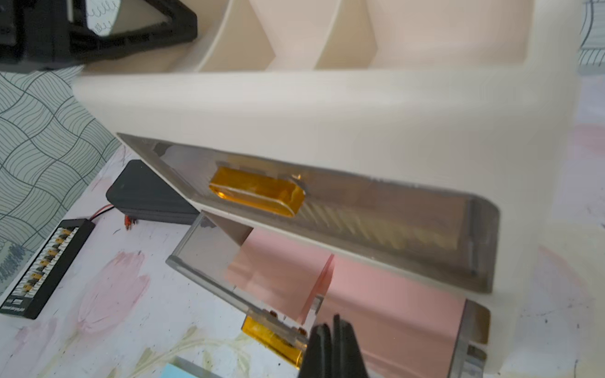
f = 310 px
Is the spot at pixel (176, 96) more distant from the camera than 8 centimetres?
yes
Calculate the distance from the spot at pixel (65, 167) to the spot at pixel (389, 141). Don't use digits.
seventy-seven centimetres
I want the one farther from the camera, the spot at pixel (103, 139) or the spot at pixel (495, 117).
the spot at pixel (103, 139)
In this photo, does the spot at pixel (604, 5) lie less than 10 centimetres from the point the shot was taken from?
no
